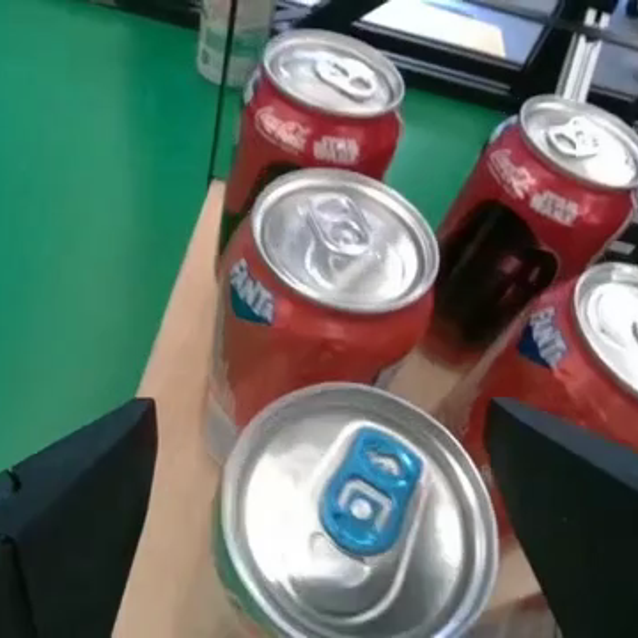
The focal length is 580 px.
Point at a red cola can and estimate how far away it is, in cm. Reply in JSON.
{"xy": [544, 204], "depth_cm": 21.5}
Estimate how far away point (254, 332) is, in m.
0.166
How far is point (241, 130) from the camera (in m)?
0.228
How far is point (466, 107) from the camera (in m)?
0.556
